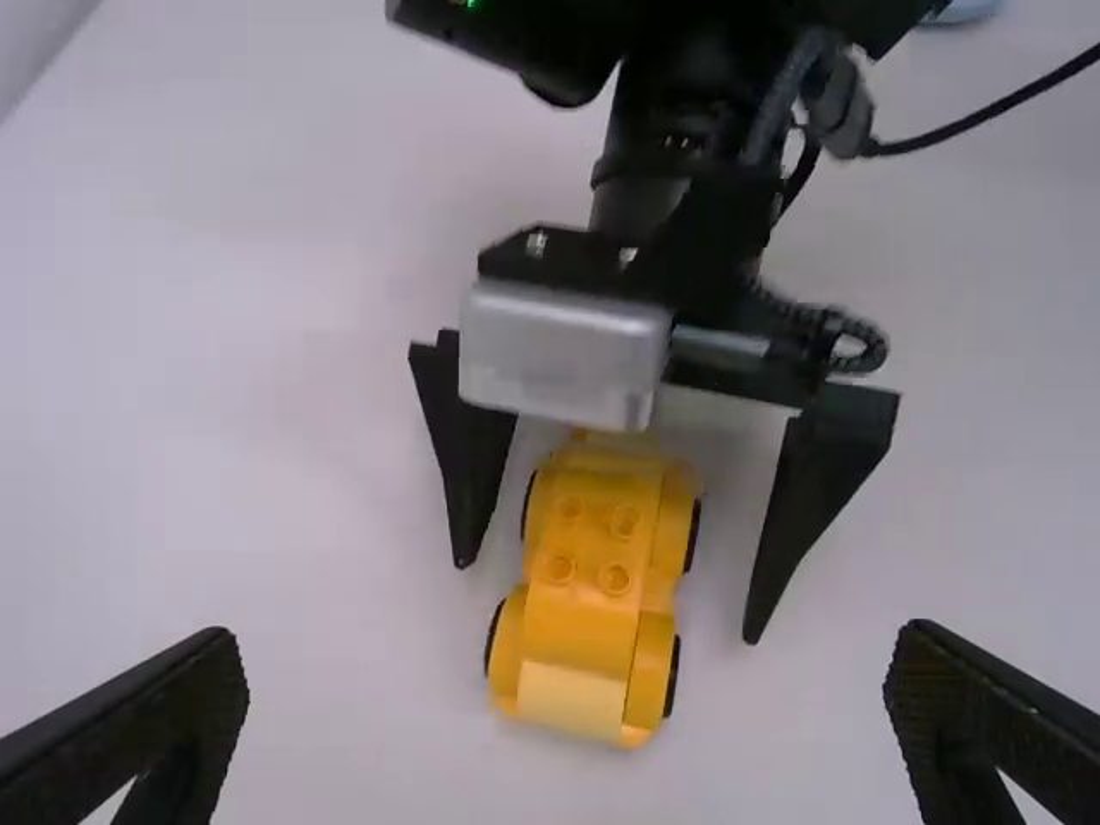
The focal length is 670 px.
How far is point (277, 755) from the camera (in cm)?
22.5
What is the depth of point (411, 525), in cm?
26.0
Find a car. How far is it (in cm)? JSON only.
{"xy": [581, 602], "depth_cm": 20.0}
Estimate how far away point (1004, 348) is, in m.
0.283
